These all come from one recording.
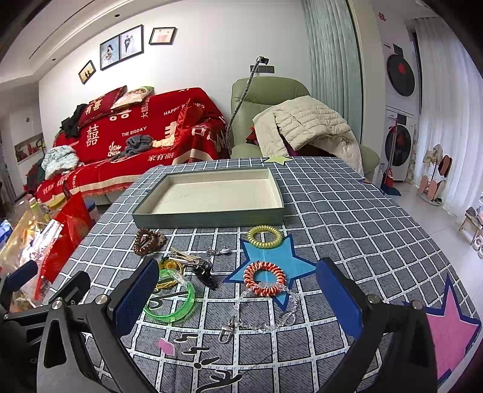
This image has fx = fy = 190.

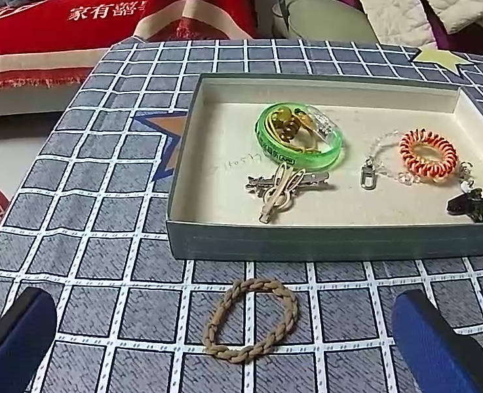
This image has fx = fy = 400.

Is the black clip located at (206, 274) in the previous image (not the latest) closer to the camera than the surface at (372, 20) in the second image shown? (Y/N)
Y
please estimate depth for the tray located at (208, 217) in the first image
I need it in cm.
31.9
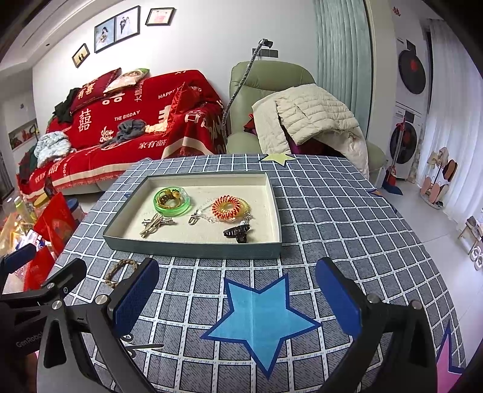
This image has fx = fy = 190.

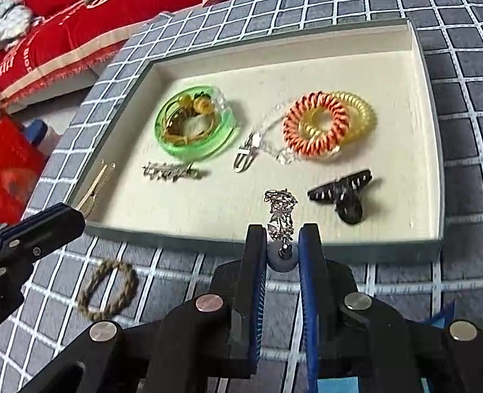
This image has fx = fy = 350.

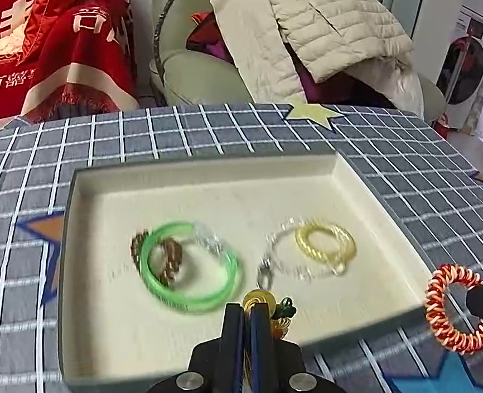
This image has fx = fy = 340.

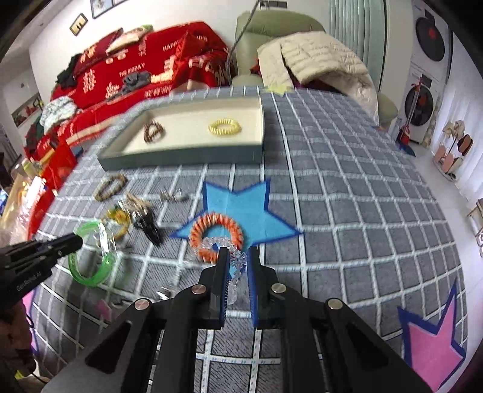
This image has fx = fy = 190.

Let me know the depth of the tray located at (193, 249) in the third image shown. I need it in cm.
25.0
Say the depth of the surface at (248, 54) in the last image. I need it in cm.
94.2
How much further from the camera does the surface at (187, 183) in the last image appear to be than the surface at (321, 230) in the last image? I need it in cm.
5.8
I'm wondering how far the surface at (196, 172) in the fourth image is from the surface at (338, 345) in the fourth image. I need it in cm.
22.7
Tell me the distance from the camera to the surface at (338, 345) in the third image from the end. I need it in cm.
7.3
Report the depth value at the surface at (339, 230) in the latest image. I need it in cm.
17.8
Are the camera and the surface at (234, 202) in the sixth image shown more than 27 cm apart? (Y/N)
N
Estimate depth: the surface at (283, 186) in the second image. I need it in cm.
30.2
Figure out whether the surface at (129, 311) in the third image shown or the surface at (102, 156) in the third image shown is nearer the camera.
surface at (129, 311) in the third image shown
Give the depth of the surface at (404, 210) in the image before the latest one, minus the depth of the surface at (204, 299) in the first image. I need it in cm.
16.6
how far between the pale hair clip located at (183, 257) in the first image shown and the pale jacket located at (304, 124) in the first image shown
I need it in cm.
79.1
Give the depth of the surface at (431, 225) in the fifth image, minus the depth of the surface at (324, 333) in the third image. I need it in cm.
19.8
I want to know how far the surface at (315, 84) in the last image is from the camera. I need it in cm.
60.6
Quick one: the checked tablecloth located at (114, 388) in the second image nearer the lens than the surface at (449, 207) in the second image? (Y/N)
Y
